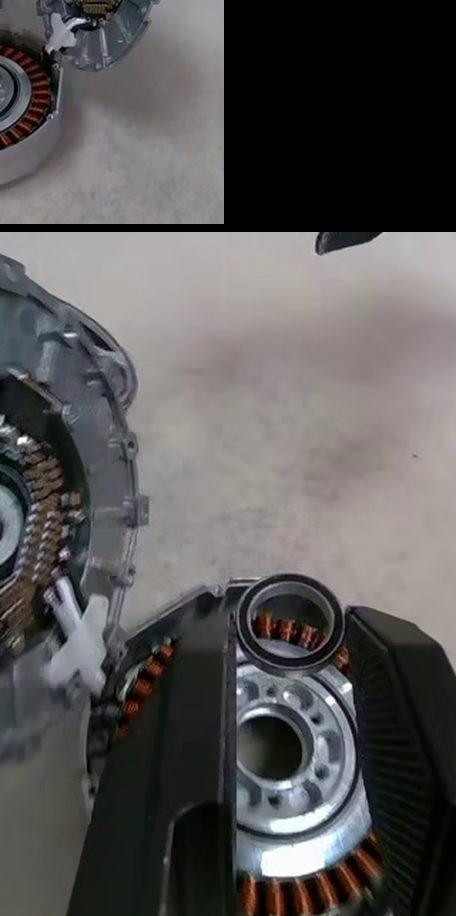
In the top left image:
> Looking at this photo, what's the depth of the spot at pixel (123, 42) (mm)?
184 mm.
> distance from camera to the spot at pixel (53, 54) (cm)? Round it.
22 cm.
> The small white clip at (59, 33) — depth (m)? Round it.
0.21 m.
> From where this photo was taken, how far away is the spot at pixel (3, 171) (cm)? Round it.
19 cm.
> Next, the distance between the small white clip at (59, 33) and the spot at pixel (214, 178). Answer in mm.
98 mm.
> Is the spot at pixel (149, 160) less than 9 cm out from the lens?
No.
